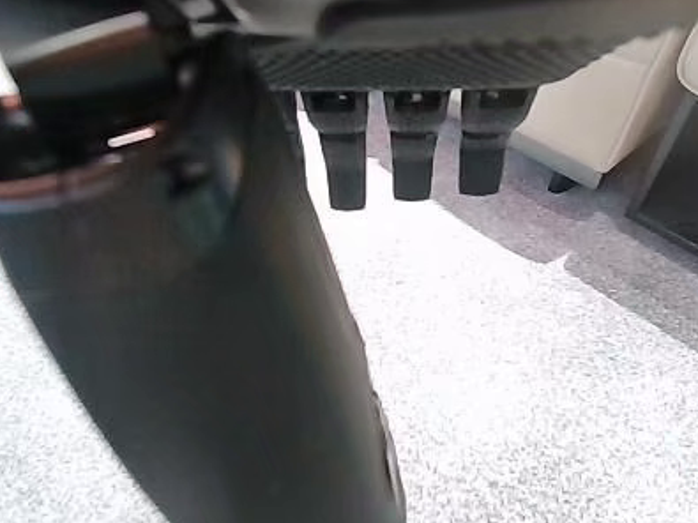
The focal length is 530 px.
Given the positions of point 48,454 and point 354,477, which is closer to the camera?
point 354,477

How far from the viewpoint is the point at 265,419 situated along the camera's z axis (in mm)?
70

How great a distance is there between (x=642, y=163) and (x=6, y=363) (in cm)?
78.4

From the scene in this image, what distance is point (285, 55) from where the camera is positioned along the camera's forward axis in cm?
6.3

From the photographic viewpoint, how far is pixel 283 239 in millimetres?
63

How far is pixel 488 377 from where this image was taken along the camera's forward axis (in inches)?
20.26

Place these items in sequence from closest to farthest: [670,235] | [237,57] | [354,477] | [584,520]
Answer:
1. [237,57]
2. [354,477]
3. [584,520]
4. [670,235]

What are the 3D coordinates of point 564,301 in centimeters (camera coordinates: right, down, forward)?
(24.3, 4.4, 58.9)

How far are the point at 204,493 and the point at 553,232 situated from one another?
66.3 centimetres

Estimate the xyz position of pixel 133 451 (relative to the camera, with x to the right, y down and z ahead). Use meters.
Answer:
(-0.028, 0.024, 0.070)

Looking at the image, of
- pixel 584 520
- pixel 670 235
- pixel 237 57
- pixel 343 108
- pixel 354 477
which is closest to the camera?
pixel 237 57

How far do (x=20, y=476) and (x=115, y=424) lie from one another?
49.1cm

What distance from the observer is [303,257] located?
6.6cm

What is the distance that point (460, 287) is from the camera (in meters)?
0.601

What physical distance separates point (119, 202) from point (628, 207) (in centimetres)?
74.5

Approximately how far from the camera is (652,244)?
25.59 inches

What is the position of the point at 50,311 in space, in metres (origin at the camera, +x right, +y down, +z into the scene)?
(-0.032, 0.005, 0.059)

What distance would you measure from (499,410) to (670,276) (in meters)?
0.296

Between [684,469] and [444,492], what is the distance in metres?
0.209

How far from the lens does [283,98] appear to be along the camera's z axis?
9.3cm

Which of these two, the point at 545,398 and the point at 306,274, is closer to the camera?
the point at 306,274

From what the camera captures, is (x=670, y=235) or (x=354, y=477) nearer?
(x=354, y=477)

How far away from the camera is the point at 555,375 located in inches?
20.38
